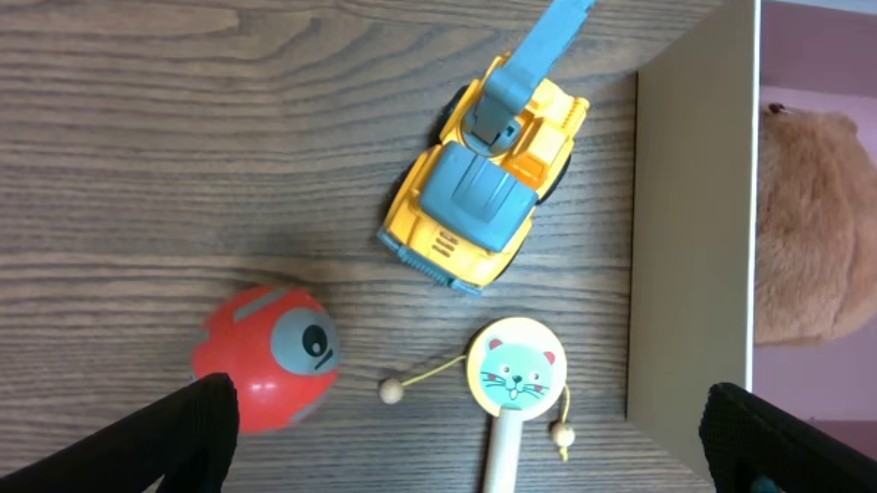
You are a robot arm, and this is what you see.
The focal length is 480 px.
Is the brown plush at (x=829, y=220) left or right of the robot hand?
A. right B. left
A. right

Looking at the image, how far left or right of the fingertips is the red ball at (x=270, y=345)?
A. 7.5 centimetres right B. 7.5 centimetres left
B. 7.5 centimetres left

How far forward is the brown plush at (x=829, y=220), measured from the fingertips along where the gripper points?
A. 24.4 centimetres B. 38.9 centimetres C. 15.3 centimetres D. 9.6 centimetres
D. 9.6 centimetres

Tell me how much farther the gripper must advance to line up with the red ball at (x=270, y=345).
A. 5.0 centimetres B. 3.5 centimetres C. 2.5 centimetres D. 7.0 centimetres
D. 7.0 centimetres

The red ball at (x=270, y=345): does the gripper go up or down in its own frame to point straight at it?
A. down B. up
A. down

